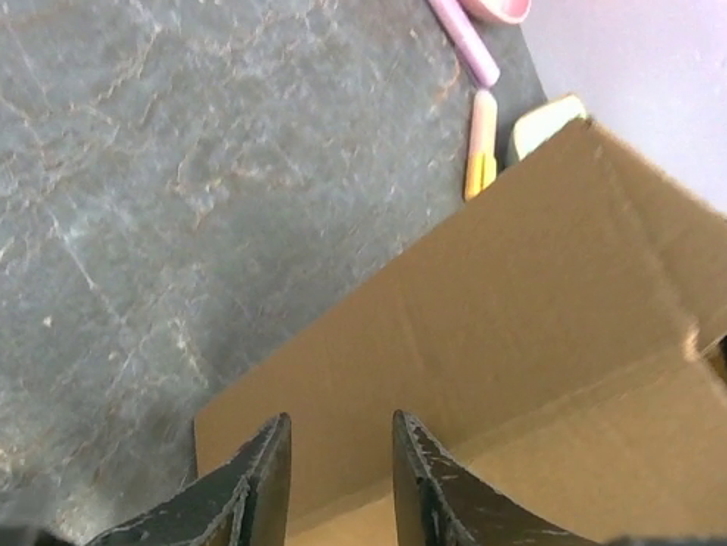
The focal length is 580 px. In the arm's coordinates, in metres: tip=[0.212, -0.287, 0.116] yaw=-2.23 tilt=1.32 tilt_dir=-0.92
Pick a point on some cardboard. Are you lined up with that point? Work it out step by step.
Cardboard: pixel (542, 330)
Going straight down, the gripper lands at: (150, 470)
Gap right in the image: about 0.014 m
Gap up in the image: about 0.017 m
Image right, in the arm's axes = (cos(yaw), sin(yaw)) = (cos(-2.23), sin(-2.23)) = (-0.612, -0.790)
Image up, in the arm's axes = (-sin(yaw), cos(yaw)) = (0.790, -0.612)
Move = gap right * image right + gap up * image up = 0.014 * (-0.612, -0.790) + 0.017 * (0.790, -0.612) = (0.005, -0.021) m
New position = tip + move = (0.212, -0.287) + (0.005, -0.021) = (0.217, -0.308) m
Length of the move = sqrt(0.005^2 + (-0.021)^2) = 0.022 m
Lined up (within 0.02 m)? 0.022 >= 0.02, so no
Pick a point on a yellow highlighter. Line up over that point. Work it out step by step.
Yellow highlighter: pixel (480, 165)
Going straight down, the gripper lands at: (150, 470)
Gap right in the image: about 0.231 m
Gap up in the image: about 0.251 m
Image right, in the arm's axes = (cos(yaw), sin(yaw)) = (cos(-2.23), sin(-2.23)) = (-0.612, -0.790)
Image up, in the arm's axes = (-sin(yaw), cos(yaw)) = (0.790, -0.612)
Move = gap right * image right + gap up * image up = 0.231 * (-0.612, -0.790) + 0.251 * (0.790, -0.612) = (0.057, -0.336) m
New position = tip + move = (0.212, -0.287) + (0.057, -0.336) = (0.269, -0.623) m
Length of the move = sqrt(0.057^2 + (-0.336)^2) = 0.341 m
Lined up to begin with (within 0.02 m)? 0.341 >= 0.02, so no
